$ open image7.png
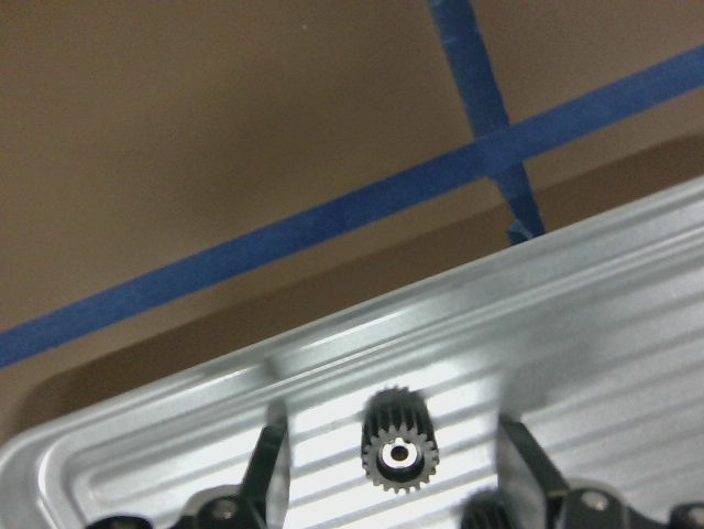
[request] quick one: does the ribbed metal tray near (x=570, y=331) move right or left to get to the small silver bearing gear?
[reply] left
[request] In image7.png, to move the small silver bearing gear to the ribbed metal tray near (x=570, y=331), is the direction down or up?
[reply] up
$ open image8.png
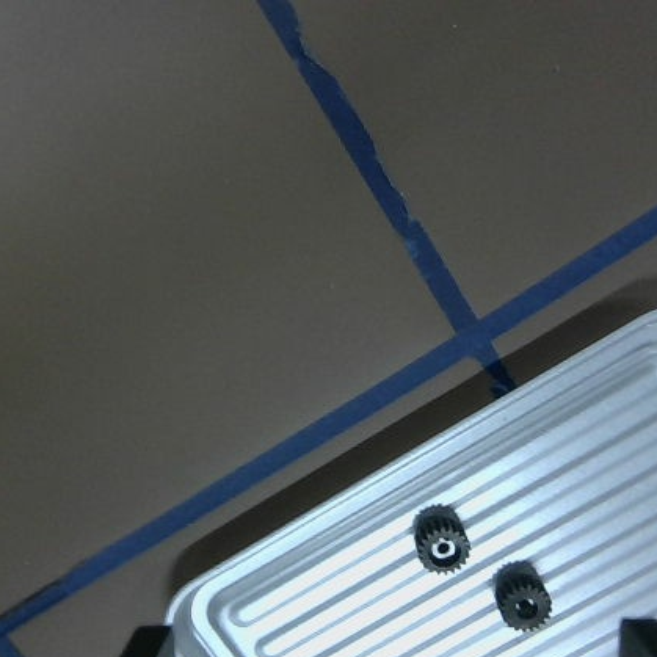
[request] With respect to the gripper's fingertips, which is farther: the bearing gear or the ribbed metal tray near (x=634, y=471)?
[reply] the ribbed metal tray
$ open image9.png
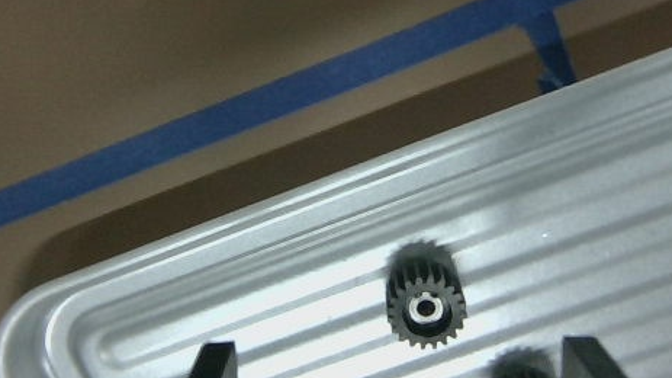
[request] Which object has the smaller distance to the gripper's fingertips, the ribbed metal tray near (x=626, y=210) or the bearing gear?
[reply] the bearing gear
